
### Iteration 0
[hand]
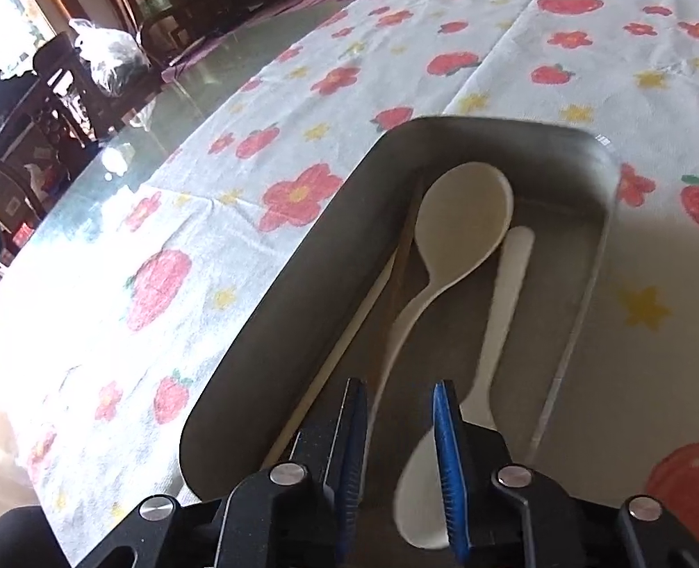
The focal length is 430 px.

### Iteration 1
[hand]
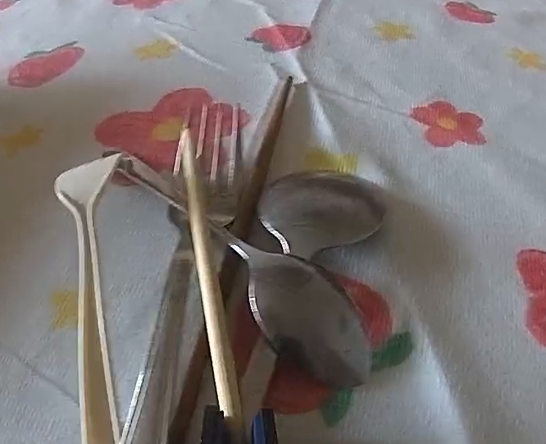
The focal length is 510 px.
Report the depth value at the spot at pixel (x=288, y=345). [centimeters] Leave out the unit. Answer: 13.7
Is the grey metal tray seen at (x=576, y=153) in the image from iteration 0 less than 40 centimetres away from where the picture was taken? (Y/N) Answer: Y
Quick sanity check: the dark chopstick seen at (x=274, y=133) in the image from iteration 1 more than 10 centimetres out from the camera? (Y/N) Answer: Y
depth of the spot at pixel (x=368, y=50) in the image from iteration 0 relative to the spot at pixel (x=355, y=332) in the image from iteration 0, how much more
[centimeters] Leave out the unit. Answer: 23.0
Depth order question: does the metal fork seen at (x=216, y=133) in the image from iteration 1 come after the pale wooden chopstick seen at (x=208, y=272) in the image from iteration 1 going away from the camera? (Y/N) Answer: Y
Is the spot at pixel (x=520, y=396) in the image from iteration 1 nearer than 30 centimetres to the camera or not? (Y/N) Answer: Y
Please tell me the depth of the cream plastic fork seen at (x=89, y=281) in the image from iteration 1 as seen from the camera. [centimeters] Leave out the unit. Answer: 16.3
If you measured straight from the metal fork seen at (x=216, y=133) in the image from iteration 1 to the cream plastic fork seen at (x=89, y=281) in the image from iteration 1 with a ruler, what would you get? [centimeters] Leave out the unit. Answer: 8.6
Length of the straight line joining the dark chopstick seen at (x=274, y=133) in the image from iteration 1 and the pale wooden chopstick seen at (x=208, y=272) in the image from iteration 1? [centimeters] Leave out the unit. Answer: 8.5
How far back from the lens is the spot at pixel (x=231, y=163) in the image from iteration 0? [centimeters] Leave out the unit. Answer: 39.2
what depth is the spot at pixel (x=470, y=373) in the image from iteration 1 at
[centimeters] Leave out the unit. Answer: 13.6
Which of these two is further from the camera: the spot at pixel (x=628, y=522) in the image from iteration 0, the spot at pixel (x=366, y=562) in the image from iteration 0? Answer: spot at pixel (x=366, y=562) in the image from iteration 0
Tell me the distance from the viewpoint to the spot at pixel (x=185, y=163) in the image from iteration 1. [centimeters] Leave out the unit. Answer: 18.9
